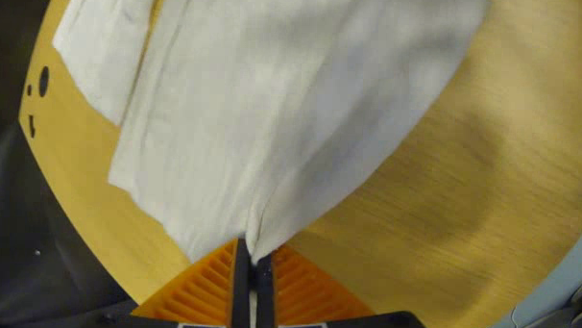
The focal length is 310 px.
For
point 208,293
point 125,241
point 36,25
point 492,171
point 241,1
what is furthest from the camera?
point 36,25

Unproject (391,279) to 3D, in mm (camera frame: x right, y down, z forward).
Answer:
(62, 82, 171)

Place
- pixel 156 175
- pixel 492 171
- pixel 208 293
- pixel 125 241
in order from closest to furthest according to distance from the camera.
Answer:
pixel 208 293 < pixel 492 171 < pixel 156 175 < pixel 125 241

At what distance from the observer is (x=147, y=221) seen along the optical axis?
275 mm

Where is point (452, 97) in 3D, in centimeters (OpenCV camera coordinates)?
(8.5, -3.4, 14.0)

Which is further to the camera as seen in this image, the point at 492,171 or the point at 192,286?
the point at 492,171

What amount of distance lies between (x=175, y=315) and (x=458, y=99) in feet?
0.532

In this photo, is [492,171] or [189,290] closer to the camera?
[189,290]

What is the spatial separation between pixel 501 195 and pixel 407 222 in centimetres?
5.5

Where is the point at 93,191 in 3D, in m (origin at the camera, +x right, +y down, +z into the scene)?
(-0.237, 0.050, 0.321)

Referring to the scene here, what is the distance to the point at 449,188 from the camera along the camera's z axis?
0.148 m

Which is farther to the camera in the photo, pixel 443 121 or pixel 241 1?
pixel 241 1

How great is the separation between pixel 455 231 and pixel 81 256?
26.51 inches

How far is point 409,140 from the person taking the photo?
0.509ft

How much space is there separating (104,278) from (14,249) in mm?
208

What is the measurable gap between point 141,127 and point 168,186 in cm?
6.7

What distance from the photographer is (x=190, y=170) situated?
0.750 ft

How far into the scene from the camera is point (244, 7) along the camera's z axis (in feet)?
0.608

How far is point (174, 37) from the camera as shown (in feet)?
0.719

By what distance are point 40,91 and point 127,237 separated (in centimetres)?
34.1

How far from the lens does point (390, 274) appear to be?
0.559 feet

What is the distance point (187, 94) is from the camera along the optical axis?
21.9cm

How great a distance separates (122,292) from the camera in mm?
558
